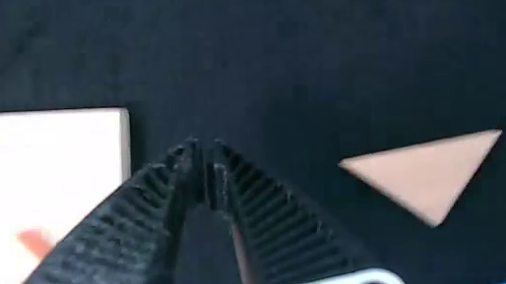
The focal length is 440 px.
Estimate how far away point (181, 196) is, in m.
0.112
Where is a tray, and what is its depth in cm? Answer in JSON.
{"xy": [79, 149], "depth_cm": 15.4}
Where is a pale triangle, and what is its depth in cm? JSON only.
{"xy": [427, 175], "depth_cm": 14.5}
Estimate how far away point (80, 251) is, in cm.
8.8
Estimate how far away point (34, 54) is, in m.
0.161
